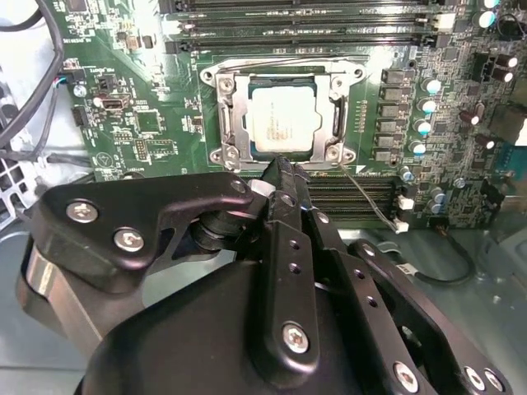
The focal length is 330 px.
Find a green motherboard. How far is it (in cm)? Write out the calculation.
Location: (384, 90)
Edge pixels: (72, 113), (492, 113)
Apparent size = 492 − 72 = 420 px
Physical size ≈ 27.8 cm
Depth = focal length × physical size / apparent size = 330 × 27.8 / 420 = 21.8 cm
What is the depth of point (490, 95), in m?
0.203
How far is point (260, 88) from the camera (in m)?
0.202
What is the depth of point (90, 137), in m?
0.232
